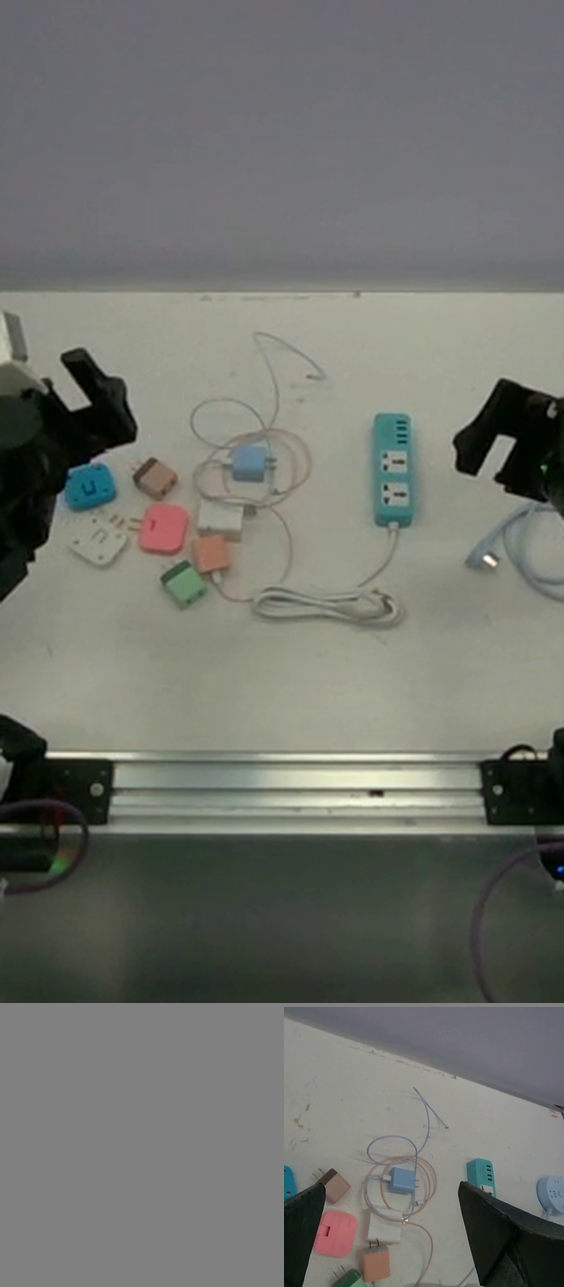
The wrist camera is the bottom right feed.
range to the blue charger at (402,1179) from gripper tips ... 266 millimetres
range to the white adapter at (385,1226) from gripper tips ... 241 millimetres
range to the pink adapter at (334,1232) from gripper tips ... 244 millimetres
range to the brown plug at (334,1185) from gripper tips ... 241 millimetres
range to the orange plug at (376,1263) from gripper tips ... 245 millimetres
